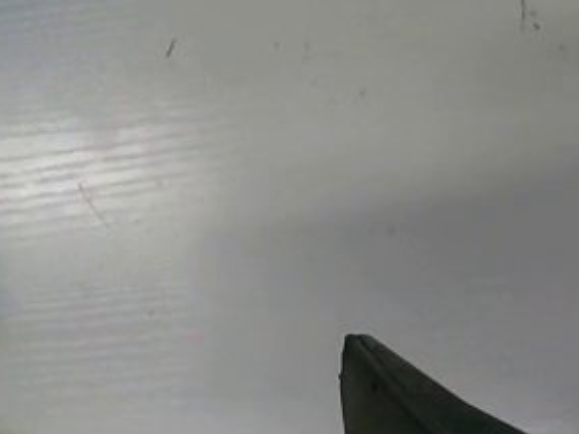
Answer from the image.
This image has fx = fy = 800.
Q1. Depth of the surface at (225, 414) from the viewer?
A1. about 0.287 m

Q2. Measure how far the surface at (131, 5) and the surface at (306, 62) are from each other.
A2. about 0.063 m

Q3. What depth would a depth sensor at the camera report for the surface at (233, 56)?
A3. about 0.275 m

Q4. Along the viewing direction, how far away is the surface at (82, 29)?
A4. about 0.274 m

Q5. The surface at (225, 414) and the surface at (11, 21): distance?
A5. about 0.160 m

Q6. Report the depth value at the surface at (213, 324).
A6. about 0.284 m

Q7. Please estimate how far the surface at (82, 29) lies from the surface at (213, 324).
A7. about 0.113 m

